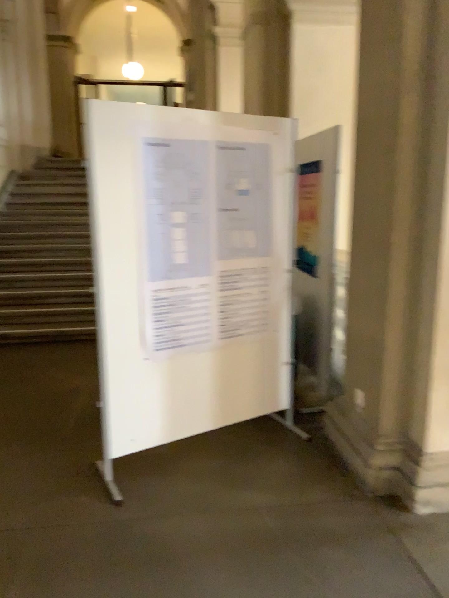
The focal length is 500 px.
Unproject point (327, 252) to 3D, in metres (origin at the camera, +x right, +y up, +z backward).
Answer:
(0.72, 0.32, -3.52)

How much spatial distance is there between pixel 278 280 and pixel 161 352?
2.76 feet

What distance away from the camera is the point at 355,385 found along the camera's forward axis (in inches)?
113

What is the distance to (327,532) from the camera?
2.23 meters

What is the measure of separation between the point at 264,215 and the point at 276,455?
1.41 meters

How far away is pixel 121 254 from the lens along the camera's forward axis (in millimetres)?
2475

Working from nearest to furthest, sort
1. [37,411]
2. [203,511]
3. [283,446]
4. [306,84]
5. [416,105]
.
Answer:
[416,105] < [203,511] < [283,446] < [37,411] < [306,84]

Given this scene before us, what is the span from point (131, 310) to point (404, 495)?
164 centimetres

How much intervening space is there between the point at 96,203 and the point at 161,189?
346mm

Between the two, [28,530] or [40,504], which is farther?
[40,504]

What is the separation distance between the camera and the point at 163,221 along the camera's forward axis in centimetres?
256

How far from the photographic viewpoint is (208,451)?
294 cm

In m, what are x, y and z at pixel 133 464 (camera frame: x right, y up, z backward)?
(-0.52, -0.94, -2.78)

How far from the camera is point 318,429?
3.22 m

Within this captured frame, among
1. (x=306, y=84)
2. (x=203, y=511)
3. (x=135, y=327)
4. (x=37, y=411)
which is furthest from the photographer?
(x=306, y=84)

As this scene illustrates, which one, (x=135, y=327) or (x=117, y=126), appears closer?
(x=117, y=126)

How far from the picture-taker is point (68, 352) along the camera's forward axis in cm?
495

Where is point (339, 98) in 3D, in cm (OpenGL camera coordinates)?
(105, 183, -455)

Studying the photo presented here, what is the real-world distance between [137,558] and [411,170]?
82.5 inches

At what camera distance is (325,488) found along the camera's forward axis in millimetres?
2580

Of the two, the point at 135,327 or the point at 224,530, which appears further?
the point at 135,327

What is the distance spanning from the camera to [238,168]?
2.73 m

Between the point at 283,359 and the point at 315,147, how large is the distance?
1.91m
